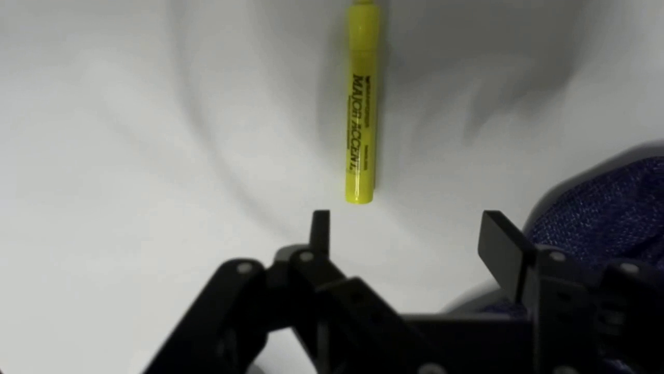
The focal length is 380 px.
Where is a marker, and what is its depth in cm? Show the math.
Location: (361, 114)
Endpoints: (347, 101), (377, 102)
Size in the image = √((377 − 347)² + (102 − 101)²) = 30 px
Actual size ≈ 1.7 cm
Depth = focal length × actual size / size in the image = 380 × 1.7 / 30 = 21.5 cm
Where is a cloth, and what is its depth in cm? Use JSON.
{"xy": [607, 213], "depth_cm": 24.9}
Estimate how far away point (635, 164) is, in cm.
24.3
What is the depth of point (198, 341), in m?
0.085
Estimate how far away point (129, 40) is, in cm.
21.6
